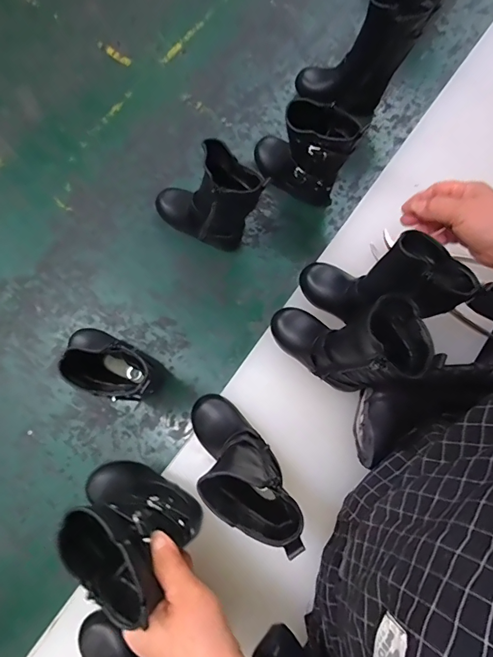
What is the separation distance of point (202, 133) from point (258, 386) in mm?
424

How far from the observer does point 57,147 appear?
65.7 centimetres

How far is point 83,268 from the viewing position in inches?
23.82

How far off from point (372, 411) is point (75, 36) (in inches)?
30.78

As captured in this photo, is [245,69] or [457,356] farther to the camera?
[245,69]

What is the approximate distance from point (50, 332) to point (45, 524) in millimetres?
252

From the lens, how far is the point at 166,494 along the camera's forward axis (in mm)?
412

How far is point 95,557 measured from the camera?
1.025 feet

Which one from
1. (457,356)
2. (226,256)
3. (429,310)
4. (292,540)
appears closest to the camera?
(292,540)

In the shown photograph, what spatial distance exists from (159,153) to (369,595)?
2.085 feet

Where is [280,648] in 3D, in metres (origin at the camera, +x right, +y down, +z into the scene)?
(0.028, 0.257, 0.331)

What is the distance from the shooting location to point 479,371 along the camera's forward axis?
49.7 cm

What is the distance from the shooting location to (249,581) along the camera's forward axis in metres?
0.457

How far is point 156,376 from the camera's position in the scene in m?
0.572

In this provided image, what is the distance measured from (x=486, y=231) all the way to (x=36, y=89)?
71.1cm

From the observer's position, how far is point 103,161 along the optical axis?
65.0 cm

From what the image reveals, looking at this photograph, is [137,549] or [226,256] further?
[226,256]

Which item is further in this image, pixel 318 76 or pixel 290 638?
pixel 318 76

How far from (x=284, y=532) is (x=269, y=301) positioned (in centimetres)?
33.2

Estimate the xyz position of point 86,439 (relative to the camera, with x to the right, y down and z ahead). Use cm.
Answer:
(-21.5, 15.0, 55.5)

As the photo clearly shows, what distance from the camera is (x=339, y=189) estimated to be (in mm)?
656

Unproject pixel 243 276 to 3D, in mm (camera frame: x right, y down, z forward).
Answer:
(-5, -79, 619)

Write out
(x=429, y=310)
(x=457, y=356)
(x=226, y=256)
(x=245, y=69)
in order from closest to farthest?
(x=429, y=310)
(x=457, y=356)
(x=226, y=256)
(x=245, y=69)
